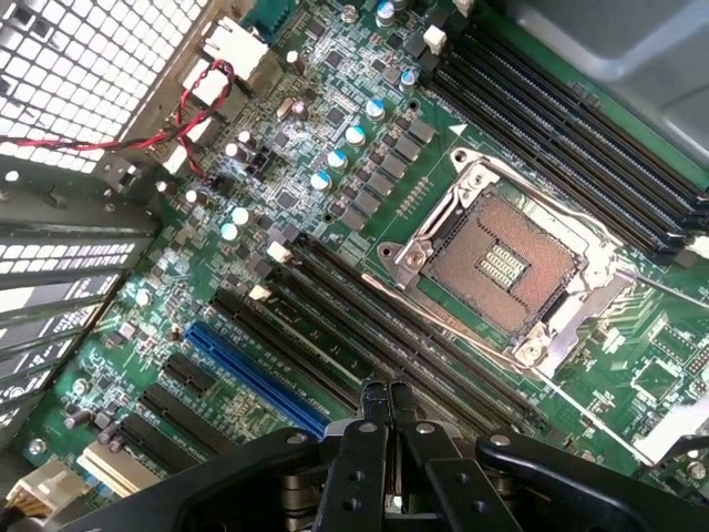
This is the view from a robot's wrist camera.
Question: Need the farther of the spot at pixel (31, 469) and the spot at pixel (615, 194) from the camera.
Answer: spot at pixel (31, 469)

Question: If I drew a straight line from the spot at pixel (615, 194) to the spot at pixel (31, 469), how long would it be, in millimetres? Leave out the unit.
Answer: 322

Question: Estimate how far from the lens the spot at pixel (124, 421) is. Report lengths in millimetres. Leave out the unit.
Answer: 214

